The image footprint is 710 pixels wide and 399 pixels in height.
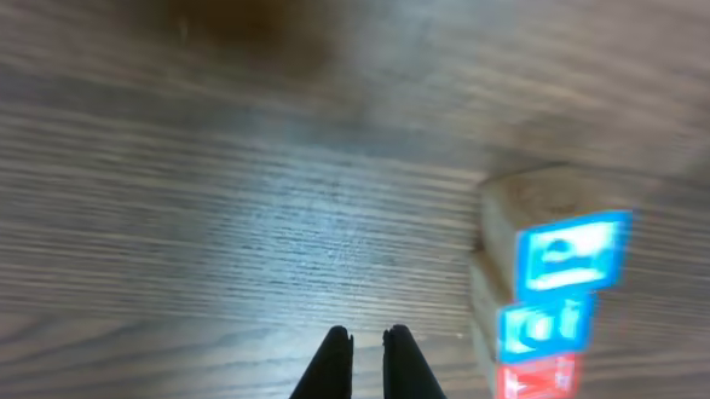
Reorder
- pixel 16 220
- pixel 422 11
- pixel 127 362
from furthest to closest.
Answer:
pixel 127 362 > pixel 16 220 > pixel 422 11

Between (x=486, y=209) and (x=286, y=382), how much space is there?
120 millimetres

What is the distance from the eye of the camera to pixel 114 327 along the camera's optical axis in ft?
0.50

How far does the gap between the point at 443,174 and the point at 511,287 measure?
4.2 cm

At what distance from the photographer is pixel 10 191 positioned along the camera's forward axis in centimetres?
12.1

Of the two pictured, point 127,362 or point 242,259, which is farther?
point 127,362

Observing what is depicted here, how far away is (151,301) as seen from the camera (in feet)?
0.48

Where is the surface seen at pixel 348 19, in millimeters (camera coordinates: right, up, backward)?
(-2, 47, -104)

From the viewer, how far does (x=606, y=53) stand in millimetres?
114

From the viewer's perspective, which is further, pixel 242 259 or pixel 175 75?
pixel 242 259

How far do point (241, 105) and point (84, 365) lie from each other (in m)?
0.13

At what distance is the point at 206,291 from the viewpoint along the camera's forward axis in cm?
14.7

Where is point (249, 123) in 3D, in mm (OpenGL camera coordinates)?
(-31, 22, -116)

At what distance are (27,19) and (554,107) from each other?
0.476ft

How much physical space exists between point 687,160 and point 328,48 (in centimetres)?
13.1

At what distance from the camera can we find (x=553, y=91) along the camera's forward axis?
11.8cm

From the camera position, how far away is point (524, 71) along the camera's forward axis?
0.12m

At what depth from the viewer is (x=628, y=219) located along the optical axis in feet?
0.48

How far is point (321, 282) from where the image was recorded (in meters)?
0.15

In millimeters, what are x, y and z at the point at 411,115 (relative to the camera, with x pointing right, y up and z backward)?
(17, 25, -119)

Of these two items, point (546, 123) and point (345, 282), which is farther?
point (345, 282)

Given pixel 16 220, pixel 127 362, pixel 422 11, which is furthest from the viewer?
pixel 127 362

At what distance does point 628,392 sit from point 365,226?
0.629 feet
